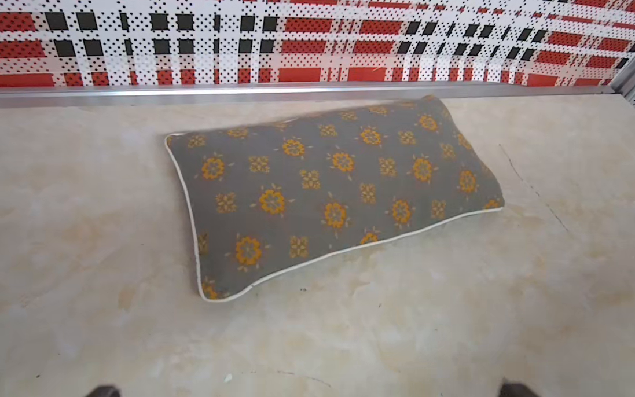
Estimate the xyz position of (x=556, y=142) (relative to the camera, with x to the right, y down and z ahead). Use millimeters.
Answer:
(373, -84, 620)

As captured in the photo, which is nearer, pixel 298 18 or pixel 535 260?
pixel 535 260

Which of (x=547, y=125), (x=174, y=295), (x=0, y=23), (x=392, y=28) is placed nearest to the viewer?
(x=174, y=295)

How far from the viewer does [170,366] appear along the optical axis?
12.53 inches

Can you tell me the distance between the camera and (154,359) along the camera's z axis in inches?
12.53

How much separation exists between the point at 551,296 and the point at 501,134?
9.71 inches

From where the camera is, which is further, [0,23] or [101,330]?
[0,23]

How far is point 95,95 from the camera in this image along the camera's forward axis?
1.544 feet

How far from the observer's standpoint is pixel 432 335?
1.269 ft

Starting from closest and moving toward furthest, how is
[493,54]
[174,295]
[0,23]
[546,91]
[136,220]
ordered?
1. [174,295]
2. [136,220]
3. [0,23]
4. [493,54]
5. [546,91]

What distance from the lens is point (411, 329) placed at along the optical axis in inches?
15.21

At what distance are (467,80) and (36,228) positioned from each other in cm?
66.6

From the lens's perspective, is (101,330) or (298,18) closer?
(101,330)

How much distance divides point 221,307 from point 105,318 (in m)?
0.096

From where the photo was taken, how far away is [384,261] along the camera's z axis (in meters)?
0.423

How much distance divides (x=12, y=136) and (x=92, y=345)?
0.790ft

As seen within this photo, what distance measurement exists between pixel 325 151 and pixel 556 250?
31.4 centimetres

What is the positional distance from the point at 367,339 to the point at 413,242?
0.123m

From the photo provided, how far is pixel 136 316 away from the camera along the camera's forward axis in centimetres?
33.3

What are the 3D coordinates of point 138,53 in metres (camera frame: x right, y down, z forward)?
(-0.230, -0.174, 0.487)

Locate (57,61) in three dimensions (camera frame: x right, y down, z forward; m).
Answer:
(-0.318, -0.156, 0.462)

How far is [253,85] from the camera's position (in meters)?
0.578

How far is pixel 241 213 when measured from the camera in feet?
1.168
